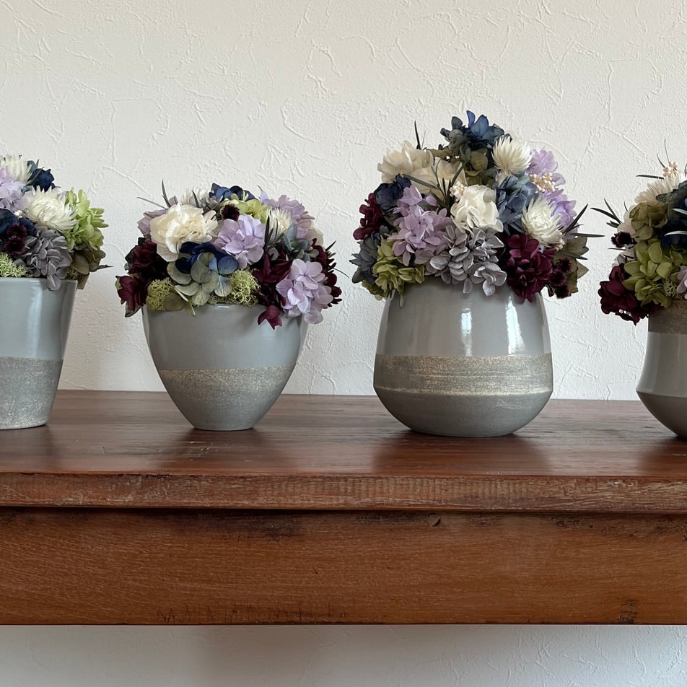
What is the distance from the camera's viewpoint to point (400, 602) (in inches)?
23.9

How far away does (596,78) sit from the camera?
104 cm

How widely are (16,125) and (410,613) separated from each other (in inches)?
31.5

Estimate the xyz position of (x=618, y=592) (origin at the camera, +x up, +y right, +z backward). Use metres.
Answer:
(-0.18, 0.20, -0.61)

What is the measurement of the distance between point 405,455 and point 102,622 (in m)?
0.25

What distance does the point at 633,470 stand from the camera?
61 centimetres

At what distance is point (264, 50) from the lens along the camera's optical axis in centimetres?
105

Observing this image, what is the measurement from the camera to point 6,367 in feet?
2.50

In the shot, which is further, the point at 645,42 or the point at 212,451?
the point at 645,42

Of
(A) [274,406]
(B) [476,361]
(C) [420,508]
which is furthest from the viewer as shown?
(A) [274,406]

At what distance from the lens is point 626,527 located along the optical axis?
60cm

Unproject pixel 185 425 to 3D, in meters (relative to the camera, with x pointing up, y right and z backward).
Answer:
(-0.08, -0.15, -0.82)

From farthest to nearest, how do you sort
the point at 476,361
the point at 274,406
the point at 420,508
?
1. the point at 274,406
2. the point at 476,361
3. the point at 420,508

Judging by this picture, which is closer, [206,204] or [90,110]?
[206,204]

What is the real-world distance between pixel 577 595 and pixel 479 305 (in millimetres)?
268

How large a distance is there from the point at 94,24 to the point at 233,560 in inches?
29.7

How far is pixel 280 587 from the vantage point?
608 millimetres

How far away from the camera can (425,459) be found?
66 centimetres

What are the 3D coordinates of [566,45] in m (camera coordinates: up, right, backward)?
(0.38, 0.28, -1.04)

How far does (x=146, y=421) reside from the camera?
841 millimetres

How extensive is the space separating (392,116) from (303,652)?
0.69 meters

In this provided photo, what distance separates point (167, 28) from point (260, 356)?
1.74 ft

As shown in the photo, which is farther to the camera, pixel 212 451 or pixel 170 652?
pixel 170 652
